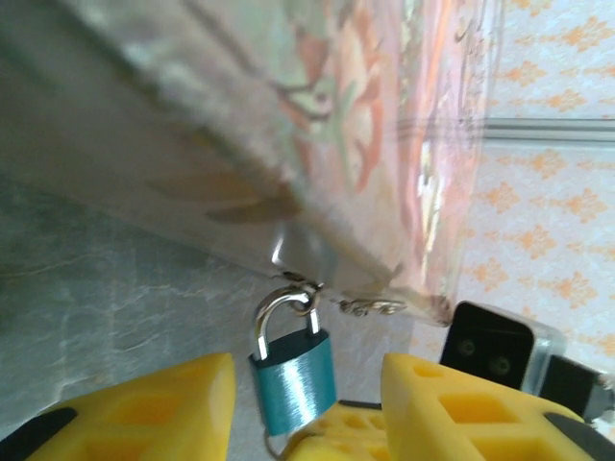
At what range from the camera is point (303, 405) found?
104mm

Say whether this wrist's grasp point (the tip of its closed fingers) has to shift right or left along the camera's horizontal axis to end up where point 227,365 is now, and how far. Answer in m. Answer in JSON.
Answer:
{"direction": "left", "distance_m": 0.018}

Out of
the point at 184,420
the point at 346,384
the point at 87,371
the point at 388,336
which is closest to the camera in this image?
the point at 184,420

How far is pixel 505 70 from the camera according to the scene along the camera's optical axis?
56.7 cm

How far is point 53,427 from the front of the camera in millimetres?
59

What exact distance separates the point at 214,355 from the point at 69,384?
0.05 meters

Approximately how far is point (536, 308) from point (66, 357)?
0.68m

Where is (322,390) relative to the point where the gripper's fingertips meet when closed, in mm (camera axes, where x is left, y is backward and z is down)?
(-4, -15, 11)

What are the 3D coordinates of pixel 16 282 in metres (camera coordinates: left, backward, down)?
(0.070, -0.092, 0.013)

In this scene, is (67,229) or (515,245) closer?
(67,229)

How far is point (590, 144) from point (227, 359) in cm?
75.9

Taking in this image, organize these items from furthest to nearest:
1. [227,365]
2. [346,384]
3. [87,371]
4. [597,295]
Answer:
[597,295] > [346,384] > [87,371] > [227,365]

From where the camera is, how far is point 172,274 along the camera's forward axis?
13.5cm

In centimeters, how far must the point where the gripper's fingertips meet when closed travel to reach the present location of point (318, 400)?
2.0

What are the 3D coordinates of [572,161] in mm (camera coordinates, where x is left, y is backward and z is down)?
(-463, -643, -120)

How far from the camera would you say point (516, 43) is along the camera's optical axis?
0.51 m

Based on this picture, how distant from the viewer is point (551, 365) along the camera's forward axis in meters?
0.15

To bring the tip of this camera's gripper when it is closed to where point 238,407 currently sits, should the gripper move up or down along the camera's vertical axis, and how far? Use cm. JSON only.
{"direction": "down", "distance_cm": 5.3}

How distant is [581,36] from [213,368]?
612mm

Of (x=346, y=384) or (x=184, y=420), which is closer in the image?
(x=184, y=420)

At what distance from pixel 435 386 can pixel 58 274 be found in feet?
0.32

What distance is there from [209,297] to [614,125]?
0.73 metres

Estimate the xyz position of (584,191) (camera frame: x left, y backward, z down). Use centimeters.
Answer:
(-47.0, -62.4, -6.6)

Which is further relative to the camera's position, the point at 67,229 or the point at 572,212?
the point at 572,212

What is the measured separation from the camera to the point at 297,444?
0.12 metres

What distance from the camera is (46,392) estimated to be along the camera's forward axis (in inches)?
4.01

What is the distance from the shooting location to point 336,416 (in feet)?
0.46
